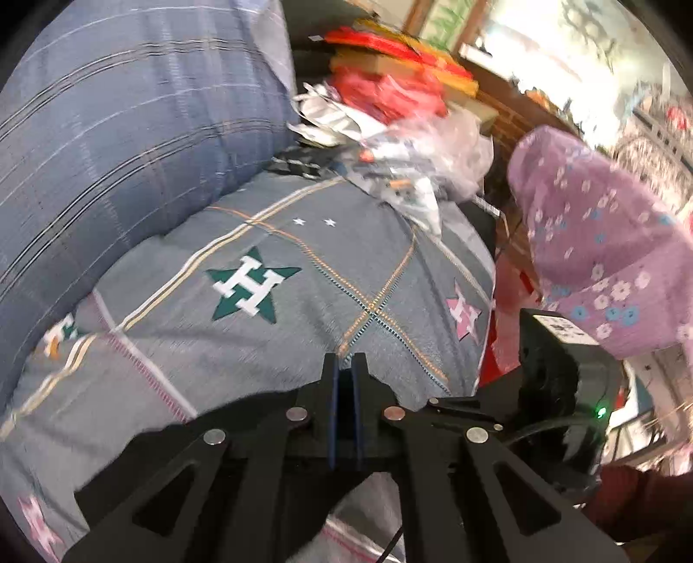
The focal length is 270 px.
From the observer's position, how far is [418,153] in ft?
1.430

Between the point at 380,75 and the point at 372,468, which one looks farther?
the point at 380,75

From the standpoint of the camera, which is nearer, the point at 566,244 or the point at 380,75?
the point at 566,244

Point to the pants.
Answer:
[243,416]

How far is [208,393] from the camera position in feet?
0.680

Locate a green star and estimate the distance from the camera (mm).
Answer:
(249,288), 285 mm

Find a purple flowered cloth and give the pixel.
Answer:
(607, 260)

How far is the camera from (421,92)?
42.7cm

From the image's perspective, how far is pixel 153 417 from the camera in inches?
6.89

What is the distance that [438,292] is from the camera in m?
0.379

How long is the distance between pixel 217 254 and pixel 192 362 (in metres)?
0.143

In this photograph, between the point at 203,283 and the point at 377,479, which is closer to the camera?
the point at 377,479

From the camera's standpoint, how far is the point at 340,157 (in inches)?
19.00

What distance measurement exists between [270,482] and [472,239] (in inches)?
22.01

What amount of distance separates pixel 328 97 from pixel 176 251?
0.449 meters

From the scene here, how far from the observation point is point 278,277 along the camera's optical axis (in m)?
0.306

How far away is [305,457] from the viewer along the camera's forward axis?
0.061 metres

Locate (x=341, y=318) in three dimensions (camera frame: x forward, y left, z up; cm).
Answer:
(29.8, 0.4, -3.2)

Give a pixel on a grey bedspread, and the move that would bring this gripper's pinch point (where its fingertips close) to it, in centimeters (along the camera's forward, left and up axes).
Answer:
(312, 243), offset (22.6, 4.3, 9.8)

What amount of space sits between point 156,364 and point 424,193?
46.2 cm

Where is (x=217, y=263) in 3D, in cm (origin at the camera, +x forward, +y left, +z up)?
(29.4, 15.2, 3.1)

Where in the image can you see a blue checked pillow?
(130, 130)
